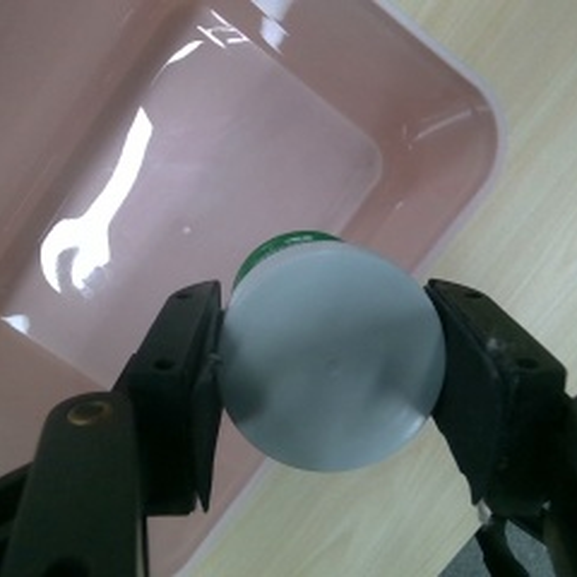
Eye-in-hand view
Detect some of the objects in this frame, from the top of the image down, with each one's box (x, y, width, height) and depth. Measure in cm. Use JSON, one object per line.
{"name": "black plastic part", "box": [428, 281, 139, 236], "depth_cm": 9.0}
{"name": "black plastic part", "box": [115, 281, 109, 233], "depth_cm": 8.9}
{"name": "black plastic part", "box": [2, 392, 145, 185], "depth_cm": 6.5}

